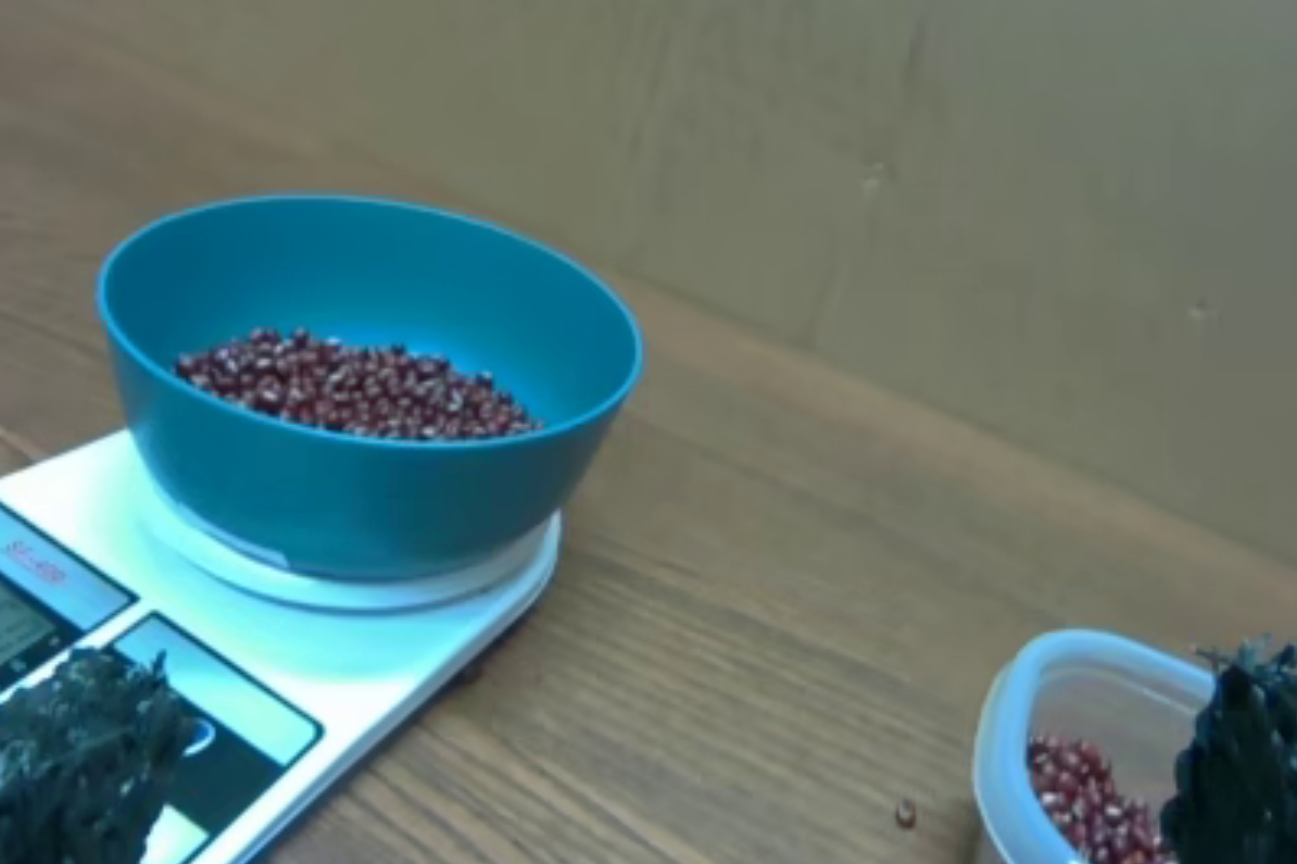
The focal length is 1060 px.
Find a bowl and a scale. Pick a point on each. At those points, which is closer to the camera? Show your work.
Bowl: pixel (356, 268), depth ≈ 41.0 cm
Scale: pixel (53, 562), depth ≈ 31.3 cm
Compare the depths: 31.3 < 41.0
Answer: scale
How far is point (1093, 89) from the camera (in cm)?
56.3
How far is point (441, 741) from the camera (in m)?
0.320
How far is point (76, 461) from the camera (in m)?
0.354
